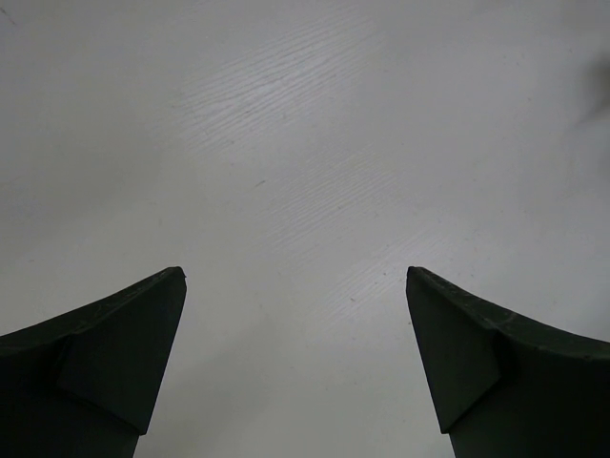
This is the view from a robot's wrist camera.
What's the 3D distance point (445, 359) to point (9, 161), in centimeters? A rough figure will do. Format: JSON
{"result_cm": 34}
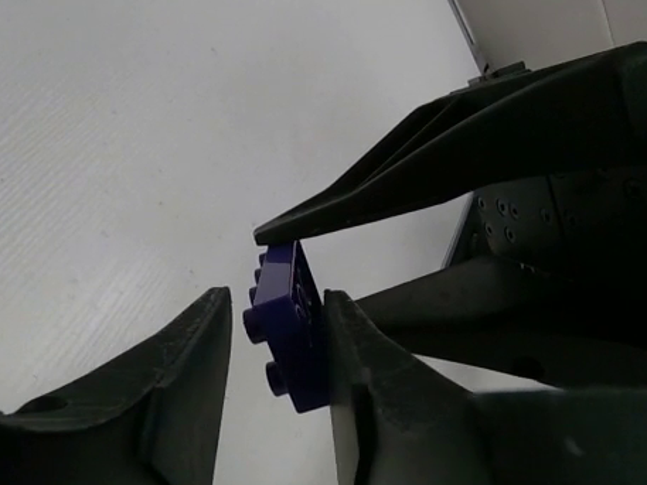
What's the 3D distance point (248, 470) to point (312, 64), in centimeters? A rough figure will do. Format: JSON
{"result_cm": 34}
